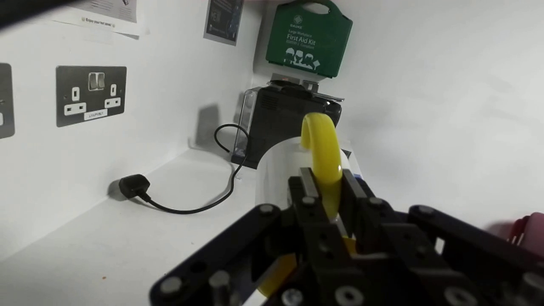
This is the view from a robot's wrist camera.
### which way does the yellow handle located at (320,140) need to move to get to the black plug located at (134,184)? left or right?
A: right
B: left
B: left

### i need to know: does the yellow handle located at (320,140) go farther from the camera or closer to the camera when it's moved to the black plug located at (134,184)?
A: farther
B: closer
A: farther

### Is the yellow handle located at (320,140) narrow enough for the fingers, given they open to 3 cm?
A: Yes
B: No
A: Yes

